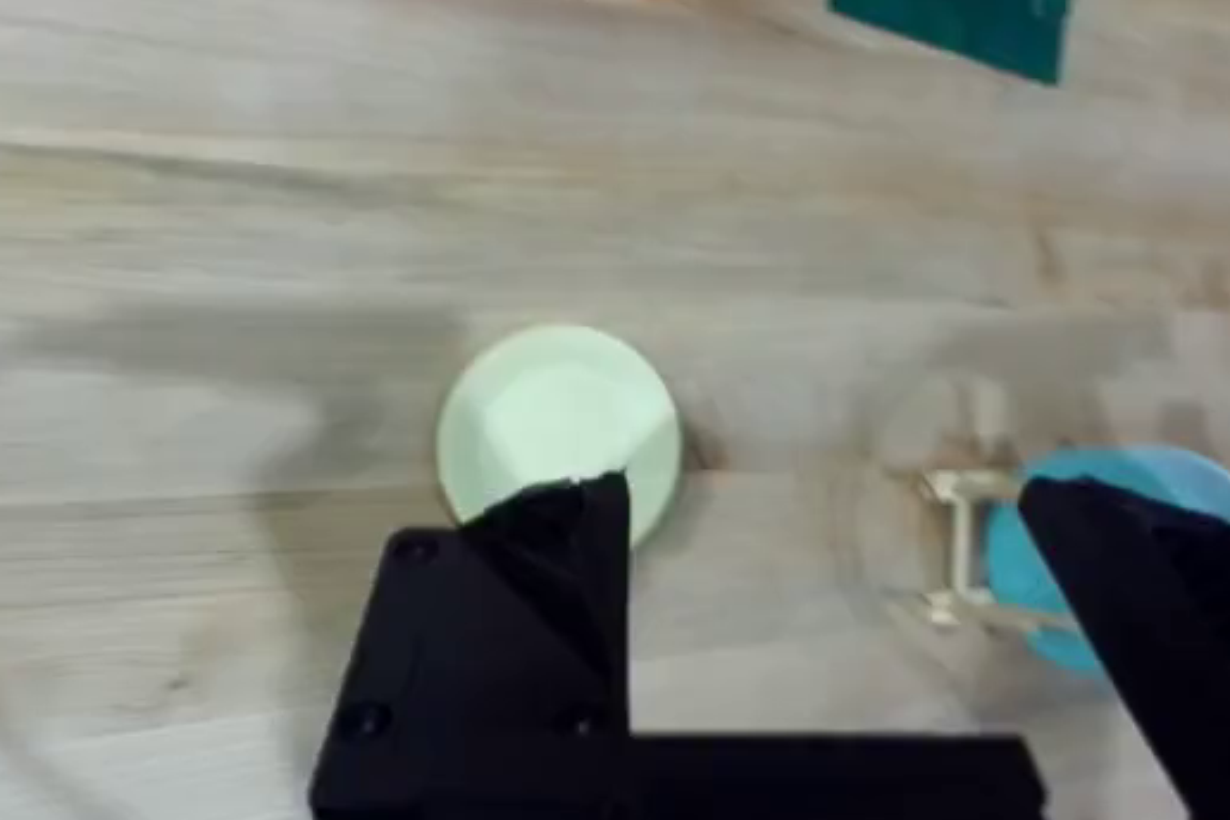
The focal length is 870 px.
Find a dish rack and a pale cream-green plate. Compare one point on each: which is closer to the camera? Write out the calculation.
Dish rack: at (961, 554), depth ≈ 48.4 cm
Pale cream-green plate: at (558, 423), depth ≈ 40.5 cm
Depths: 40.5 < 48.4
Closer: pale cream-green plate
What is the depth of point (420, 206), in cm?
38.5
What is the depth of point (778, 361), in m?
0.452
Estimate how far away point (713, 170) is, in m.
0.437
